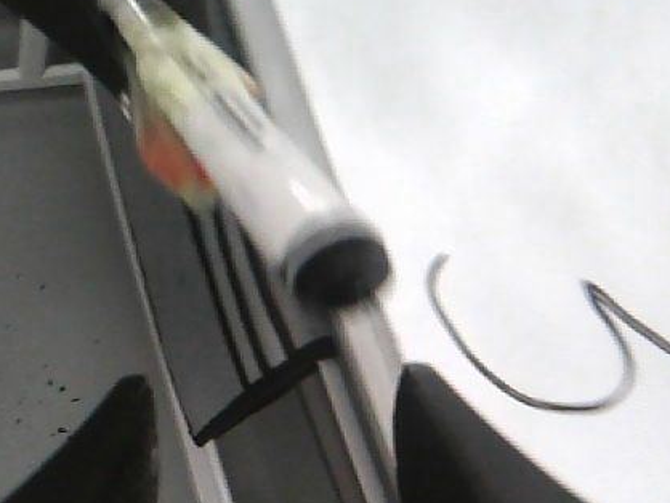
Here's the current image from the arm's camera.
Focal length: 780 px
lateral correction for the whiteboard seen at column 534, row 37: right
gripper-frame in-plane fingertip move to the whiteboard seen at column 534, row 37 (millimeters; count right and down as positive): (94, -30)
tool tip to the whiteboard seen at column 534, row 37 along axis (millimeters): 191
